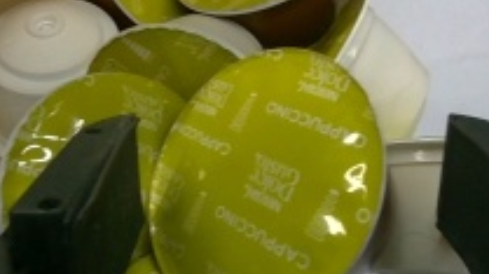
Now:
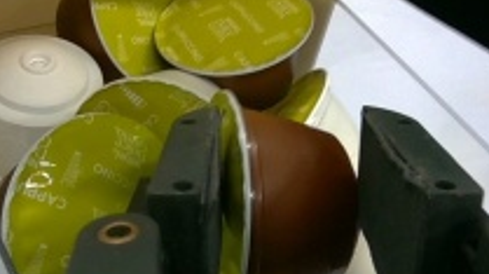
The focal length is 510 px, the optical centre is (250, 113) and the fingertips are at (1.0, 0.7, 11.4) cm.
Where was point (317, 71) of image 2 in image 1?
out of view
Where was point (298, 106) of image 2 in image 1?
[336, 36]
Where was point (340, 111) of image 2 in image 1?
[388, 33]
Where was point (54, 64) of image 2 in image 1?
[62, 25]
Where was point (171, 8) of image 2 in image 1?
out of view
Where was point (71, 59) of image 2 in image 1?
[80, 18]
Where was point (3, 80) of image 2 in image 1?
[11, 50]
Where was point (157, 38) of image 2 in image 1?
out of view
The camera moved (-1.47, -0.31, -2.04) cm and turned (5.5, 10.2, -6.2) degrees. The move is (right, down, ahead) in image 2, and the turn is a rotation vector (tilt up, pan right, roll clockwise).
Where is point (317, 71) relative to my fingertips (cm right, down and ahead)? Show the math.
Match in image 1: out of view, so can't triangulate
Depth ≈ 16.5 cm
Right of the camera = (x − centre x) × depth ÷ focal length = (317 − 250) × 16.5 ÷ 510 = 2.2 cm
Down from the camera = (y − centre y) × depth ÷ focal length = (71 − 113) × 16.5 ÷ 510 = -1.4 cm
Offset = (right, down, depth) − fingertips = (2.2, -1.4, 16.5) − (1.0, 0.7, 11.4) = (1.2, -2.1, 5.1) cm
Between the fingers? no
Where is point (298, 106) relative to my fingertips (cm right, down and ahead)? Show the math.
Match in image 1: (336, 36)
Lens distortion: small
With the camera's turn undone = (336, 36) rotated by (-5.5, -10.2, 6.2) degrees = (249, 91)
Disparity in x = 249 − 298 = -49 px
Pixels from centre = 249 − 250 = -1 px
Depth = (focal length × move right − pixels from centre × move ahead) ÷ disparity = (510 × (-1.47) − (-1) × (-2.04)) ÷ (-49) = (-749.7 − 2.04) ÷ (-49) = -751.74 ÷ (-49) = 15.3 cm
Right of the camera = (x − centre x) × depth ÷ focal length = (298 − 250) × 15.3 ÷ 510 = 1.4 cm
Down from the camera = (y − centre y) × depth ÷ focal length = (106 − 113) × 15.3 ÷ 510 = -0.2 cm
Offset = (right, down, depth) − fingertips = (1.4, -0.2, 15.3) − (1.0, 0.7, 11.4) = (0.4, -0.9, 3.9) cm
Between the fingers? no
